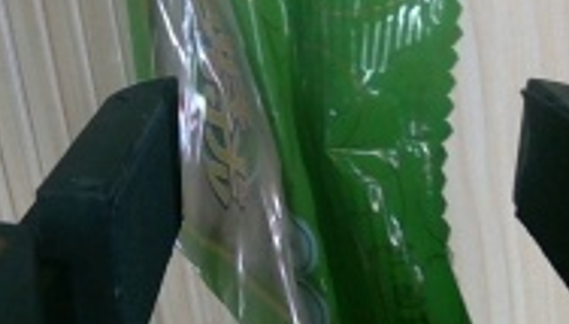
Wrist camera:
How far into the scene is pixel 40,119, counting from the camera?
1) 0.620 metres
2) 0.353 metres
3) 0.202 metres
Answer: 3
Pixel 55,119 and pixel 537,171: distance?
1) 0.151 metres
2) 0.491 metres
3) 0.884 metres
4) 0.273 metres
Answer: 1
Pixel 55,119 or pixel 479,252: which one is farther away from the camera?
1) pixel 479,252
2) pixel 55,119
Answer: 1
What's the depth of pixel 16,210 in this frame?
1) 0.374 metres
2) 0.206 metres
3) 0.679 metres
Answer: 2
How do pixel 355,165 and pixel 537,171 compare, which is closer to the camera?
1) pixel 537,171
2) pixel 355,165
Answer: 2
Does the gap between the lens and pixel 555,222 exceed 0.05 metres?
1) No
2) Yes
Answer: 2
